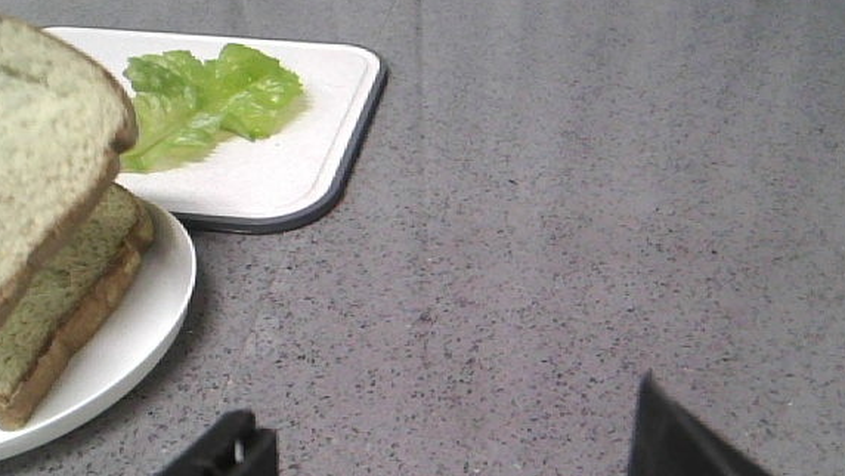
Q1. Along the camera axes (x right, y down, z forward), how far is the bread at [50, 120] from the camera in each direction? Give signed values in meters.
A1. (-0.172, -0.061, 0.327)

Q2. Determine the vector, in meters, from the camera's origin to the lettuce, with components along x right, y down, z forward.
A2. (-0.162, -0.104, 0.493)

Q3. Give me the signed offset of the slice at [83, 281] from the camera along each of the axes x right, y down, z forward, in meters.
A3. (-0.165, 0.011, 0.344)

